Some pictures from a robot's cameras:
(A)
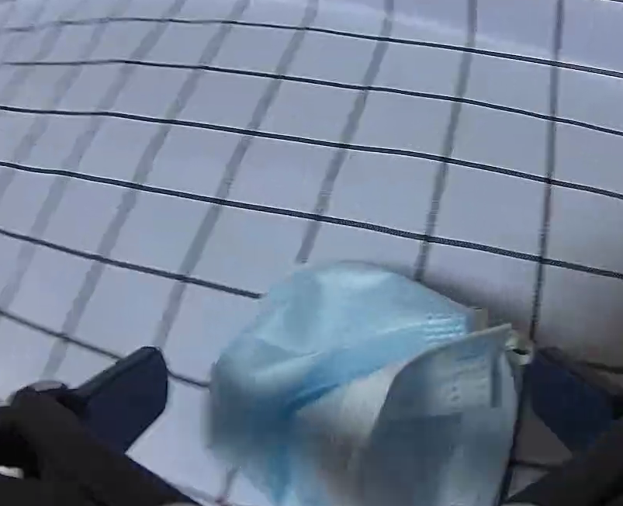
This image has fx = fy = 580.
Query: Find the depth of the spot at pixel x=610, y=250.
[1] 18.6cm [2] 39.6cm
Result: [1] 18.6cm
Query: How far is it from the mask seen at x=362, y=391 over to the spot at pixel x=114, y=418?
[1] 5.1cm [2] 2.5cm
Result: [1] 5.1cm
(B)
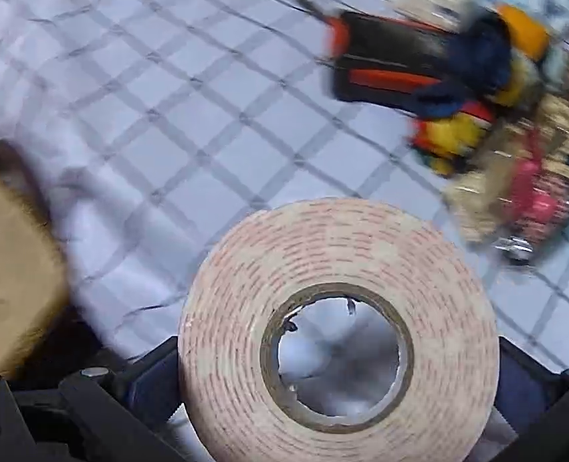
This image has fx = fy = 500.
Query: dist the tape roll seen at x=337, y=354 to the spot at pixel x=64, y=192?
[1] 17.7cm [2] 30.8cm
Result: [1] 17.7cm
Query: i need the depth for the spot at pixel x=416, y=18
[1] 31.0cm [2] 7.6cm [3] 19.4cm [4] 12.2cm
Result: [1] 31.0cm
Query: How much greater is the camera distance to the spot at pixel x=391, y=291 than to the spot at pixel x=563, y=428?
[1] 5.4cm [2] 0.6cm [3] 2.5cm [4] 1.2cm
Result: [1] 5.4cm
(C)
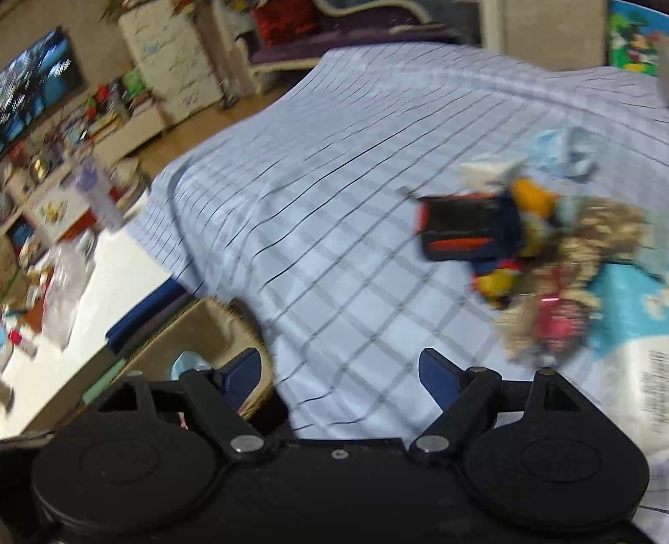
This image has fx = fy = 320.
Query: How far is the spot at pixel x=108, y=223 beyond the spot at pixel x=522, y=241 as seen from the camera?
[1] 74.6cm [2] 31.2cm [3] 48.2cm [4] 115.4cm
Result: [3] 48.2cm
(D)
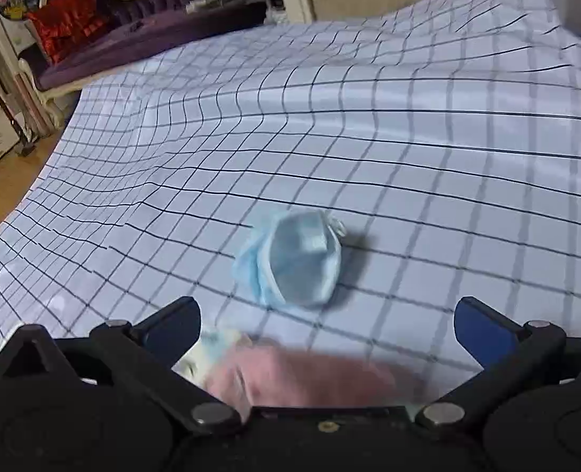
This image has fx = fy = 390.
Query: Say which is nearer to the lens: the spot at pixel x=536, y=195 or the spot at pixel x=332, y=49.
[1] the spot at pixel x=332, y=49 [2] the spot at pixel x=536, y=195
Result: [2] the spot at pixel x=536, y=195
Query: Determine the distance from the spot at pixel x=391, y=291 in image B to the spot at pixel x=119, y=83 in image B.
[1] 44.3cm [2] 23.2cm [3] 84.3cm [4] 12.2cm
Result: [2] 23.2cm
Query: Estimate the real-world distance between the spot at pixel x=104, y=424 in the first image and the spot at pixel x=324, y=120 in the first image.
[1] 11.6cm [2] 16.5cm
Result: [2] 16.5cm
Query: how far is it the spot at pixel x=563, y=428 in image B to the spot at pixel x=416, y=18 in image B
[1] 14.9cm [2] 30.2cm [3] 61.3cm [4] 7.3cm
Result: [2] 30.2cm
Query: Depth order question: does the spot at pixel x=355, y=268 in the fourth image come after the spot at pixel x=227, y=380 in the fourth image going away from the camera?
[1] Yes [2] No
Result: [1] Yes
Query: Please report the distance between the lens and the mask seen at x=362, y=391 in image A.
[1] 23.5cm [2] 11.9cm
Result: [2] 11.9cm
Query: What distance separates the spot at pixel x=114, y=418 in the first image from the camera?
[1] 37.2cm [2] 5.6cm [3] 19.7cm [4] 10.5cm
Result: [4] 10.5cm
